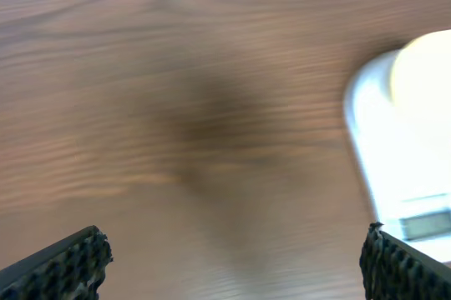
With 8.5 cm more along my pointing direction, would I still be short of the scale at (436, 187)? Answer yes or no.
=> yes
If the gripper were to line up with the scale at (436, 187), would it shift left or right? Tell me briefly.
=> The scale at (436, 187) is positioned to the gripper's right.
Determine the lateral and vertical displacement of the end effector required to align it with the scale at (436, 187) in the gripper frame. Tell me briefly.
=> Shift 19.9 cm right and 7.9 cm down.
